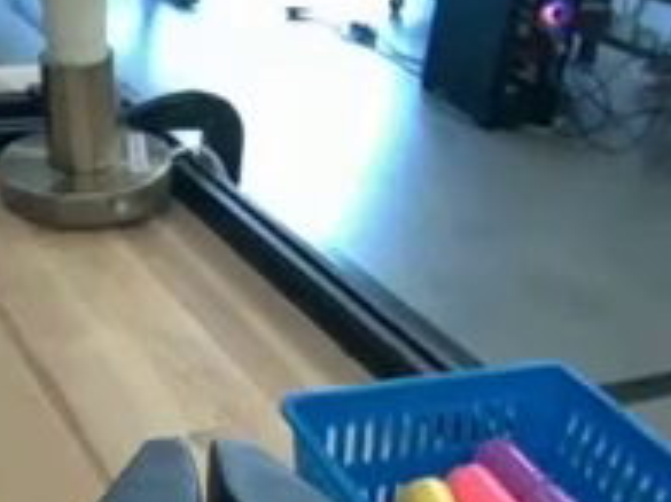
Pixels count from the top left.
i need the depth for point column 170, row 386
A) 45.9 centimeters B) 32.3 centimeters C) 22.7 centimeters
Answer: A)
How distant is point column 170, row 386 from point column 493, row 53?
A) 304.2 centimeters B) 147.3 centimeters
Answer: A)
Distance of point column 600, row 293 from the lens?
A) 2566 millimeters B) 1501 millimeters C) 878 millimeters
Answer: A)
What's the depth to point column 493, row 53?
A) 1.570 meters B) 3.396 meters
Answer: B)
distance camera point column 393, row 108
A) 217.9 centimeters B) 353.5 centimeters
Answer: B)
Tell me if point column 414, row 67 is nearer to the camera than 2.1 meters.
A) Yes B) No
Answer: B)
